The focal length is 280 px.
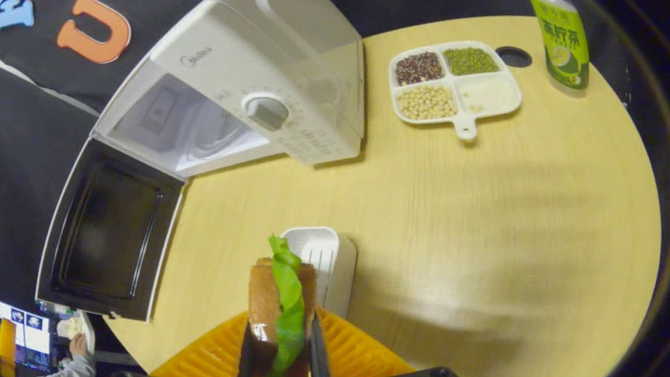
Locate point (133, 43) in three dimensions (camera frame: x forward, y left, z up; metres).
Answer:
(0.515, 0.552, 0.521)

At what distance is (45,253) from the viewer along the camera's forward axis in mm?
221

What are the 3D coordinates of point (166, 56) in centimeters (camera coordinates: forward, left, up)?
(16.2, 12.7, 12.8)

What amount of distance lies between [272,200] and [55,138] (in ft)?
3.433

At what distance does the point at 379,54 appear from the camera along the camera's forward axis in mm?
392

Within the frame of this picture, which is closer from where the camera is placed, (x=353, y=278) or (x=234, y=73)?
(x=234, y=73)

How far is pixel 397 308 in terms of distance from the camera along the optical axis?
22.6 centimetres

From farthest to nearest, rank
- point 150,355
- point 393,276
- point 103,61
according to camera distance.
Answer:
point 103,61, point 150,355, point 393,276

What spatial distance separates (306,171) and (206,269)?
0.773 ft

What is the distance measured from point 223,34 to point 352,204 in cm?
23.5

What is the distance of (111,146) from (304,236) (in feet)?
1.304

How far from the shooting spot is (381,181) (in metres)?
0.303

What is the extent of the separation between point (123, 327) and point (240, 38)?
2.442ft

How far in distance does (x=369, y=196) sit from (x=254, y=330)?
8.66 inches

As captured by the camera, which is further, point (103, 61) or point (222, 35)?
point (103, 61)

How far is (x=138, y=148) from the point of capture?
0.393 m

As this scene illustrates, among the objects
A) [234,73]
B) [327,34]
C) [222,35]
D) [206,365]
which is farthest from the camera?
[327,34]

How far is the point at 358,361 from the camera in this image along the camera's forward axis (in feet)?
0.279

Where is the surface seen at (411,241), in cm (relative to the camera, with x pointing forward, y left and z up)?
(25.4, -7.8, -5.7)

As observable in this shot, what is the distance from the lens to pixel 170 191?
45.7cm

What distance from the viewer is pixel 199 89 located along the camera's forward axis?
206mm

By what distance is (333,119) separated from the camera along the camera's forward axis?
0.866 feet

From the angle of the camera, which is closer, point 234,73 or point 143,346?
point 234,73
